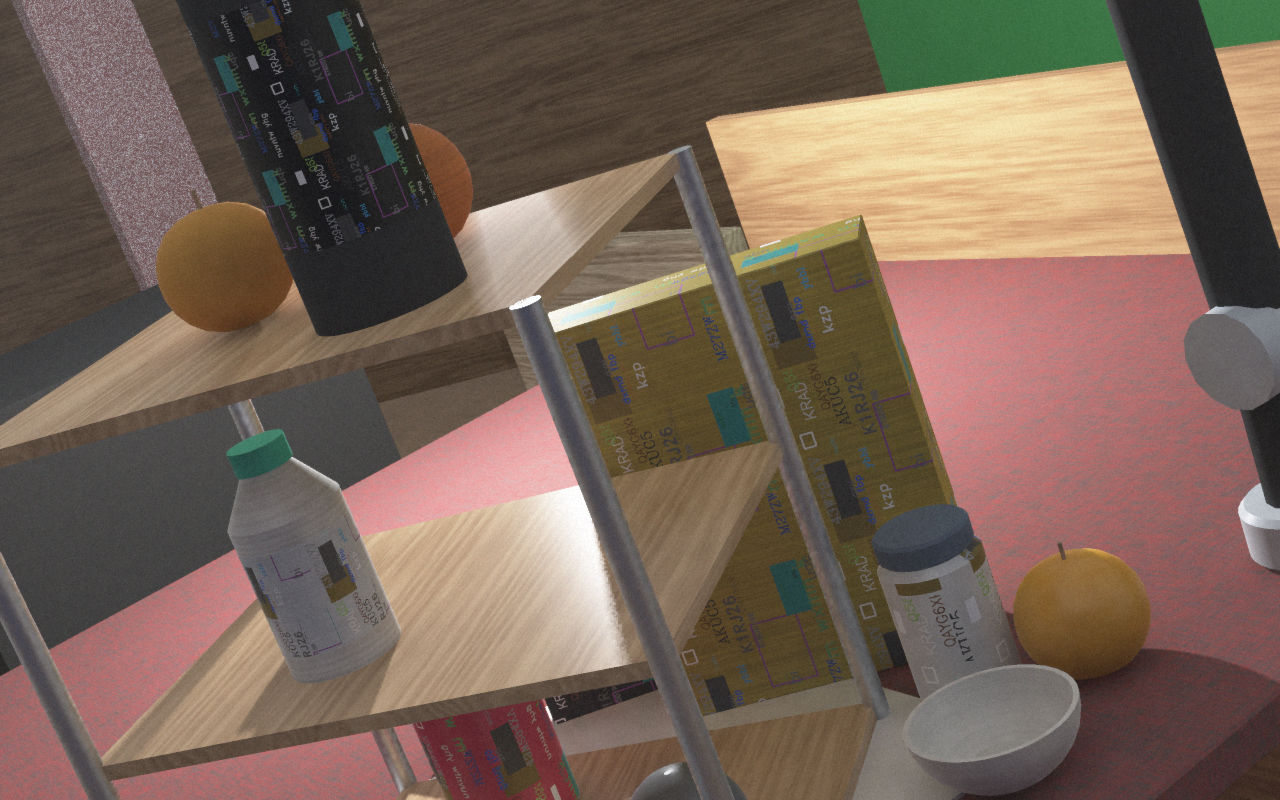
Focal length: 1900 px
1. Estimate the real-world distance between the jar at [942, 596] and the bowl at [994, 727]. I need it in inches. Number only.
3.0
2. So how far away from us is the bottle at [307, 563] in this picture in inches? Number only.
36.9
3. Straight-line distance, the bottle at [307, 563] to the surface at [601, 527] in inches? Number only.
7.6
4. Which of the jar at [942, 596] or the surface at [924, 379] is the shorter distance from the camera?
jar at [942, 596]
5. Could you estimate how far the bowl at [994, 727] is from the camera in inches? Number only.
40.4
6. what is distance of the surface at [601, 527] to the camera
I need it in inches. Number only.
32.0
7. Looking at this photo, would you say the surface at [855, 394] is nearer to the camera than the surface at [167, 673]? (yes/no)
yes
